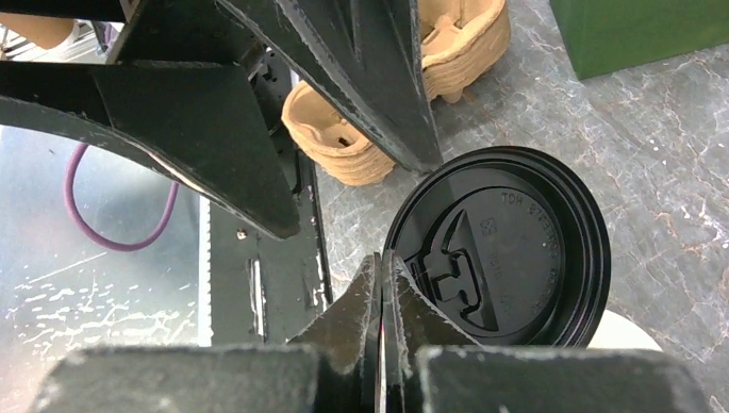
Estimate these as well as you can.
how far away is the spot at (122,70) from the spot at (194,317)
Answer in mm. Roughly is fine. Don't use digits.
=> Three hundred twenty-three millimetres
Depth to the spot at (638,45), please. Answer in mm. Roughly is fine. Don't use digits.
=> Three hundred sixty-nine millimetres
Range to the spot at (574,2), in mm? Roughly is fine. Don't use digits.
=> Three hundred sixty-four millimetres
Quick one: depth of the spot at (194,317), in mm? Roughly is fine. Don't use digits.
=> Four hundred forty millimetres
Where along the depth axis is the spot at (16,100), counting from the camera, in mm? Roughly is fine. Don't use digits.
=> One hundred forty-five millimetres
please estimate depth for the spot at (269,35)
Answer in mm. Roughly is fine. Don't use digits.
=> One hundred eleven millimetres
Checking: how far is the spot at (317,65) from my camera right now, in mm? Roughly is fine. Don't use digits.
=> One hundred fourteen millimetres
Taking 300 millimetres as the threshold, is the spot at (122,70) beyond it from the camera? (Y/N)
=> N
